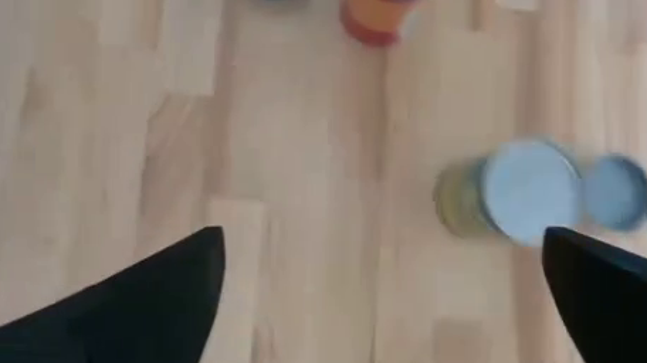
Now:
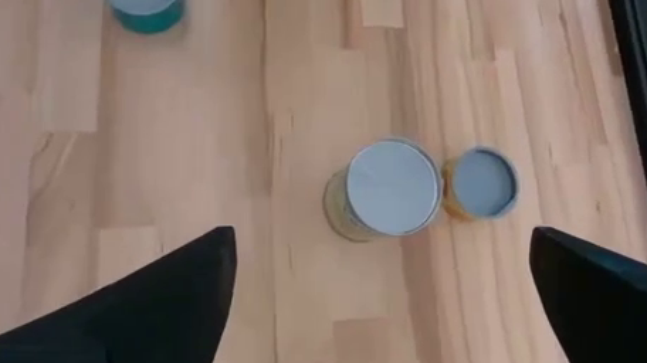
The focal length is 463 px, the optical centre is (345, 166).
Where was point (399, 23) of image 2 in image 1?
[533, 6]
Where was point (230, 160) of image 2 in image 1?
[344, 141]
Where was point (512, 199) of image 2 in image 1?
[644, 213]
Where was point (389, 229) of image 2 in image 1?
[525, 238]
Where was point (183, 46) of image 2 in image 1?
[305, 14]
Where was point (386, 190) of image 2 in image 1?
[526, 196]
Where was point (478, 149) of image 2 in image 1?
[616, 157]
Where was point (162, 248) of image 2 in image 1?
[269, 225]
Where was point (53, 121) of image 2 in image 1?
[172, 82]
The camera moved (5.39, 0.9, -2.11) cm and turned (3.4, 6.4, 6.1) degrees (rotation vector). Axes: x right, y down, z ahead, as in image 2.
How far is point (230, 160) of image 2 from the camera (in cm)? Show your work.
Same point in image 1: (344, 141)
Lens distortion: small
Without the rotation = (344, 141) rotated by (-3.4, -6.4, -6.1) degrees = (291, 171)
Disparity in x = 291 − 230 = 61 px
Pixels from centre = 291 − 345 = -54 px
Depth = (focal length × move right − pixels from centre × move ahead) / disparity = (463 × 5.39 − (-54) × (-2.11)) / 61 = (2495.57 − 113.94) / 61 = 2381.63 / 61 = 39.0 cm
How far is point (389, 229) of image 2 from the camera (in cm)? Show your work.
Same point in image 1: (525, 238)
Lens distortion: small
Without the rotation = (525, 238) rotated by (-3.4, -6.4, -6.1) degrees = (477, 247)
Disparity in x = 477 − 389 = 88 px
Pixels from centre = 477 − 345 = 132 px
Depth = (focal length × move right − pixels from centre × move ahead) / disparity = (463 × 5.39 − 132 × (-2.11)) / 88 = (2495.57 − (-278.52)) / 88 = 2774.09 / 88 = 31.5 cm
